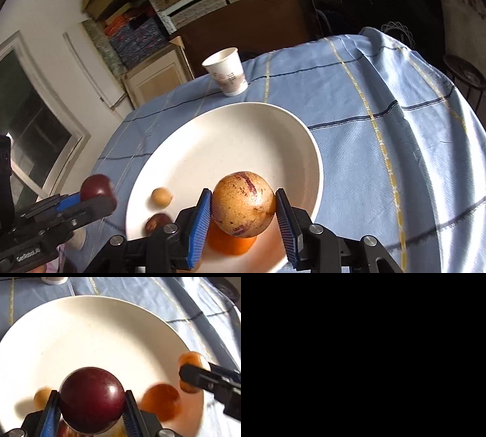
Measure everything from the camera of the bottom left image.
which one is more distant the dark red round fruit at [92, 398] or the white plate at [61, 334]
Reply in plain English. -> That would be the white plate.
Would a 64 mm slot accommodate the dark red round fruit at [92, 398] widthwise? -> yes
